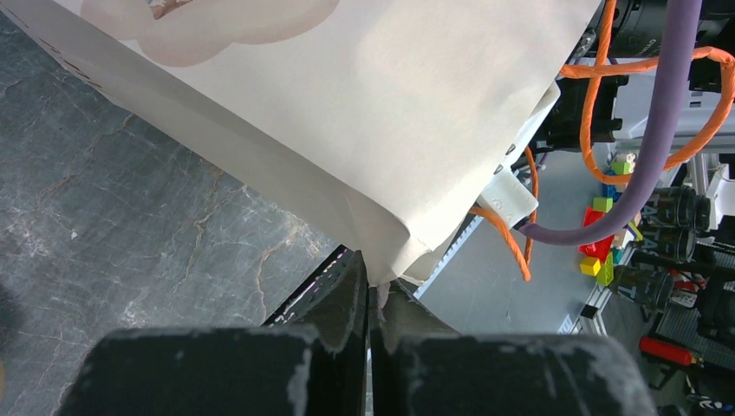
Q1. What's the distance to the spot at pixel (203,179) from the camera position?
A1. 305 millimetres

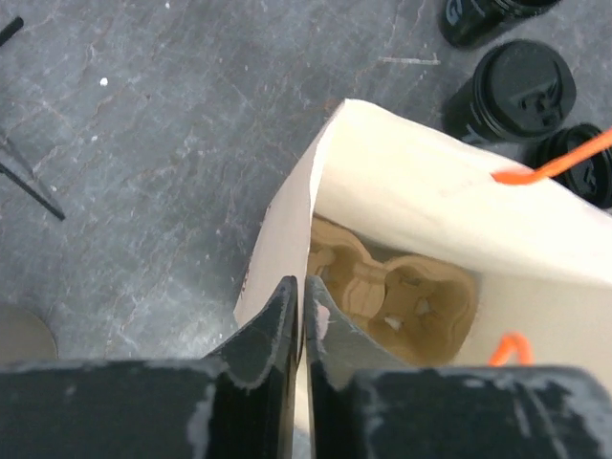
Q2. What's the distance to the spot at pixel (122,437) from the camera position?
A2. 30 millimetres

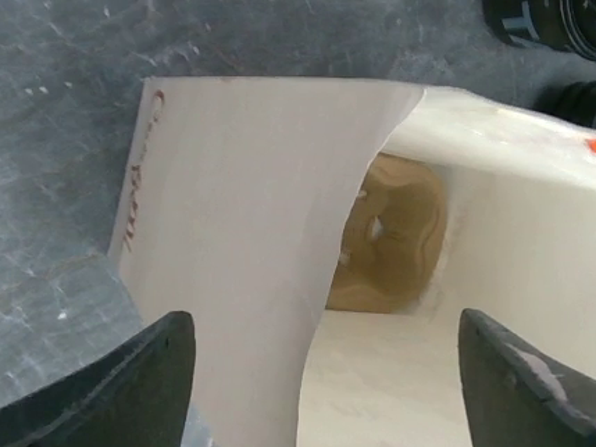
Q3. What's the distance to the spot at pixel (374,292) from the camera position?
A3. 411 millimetres

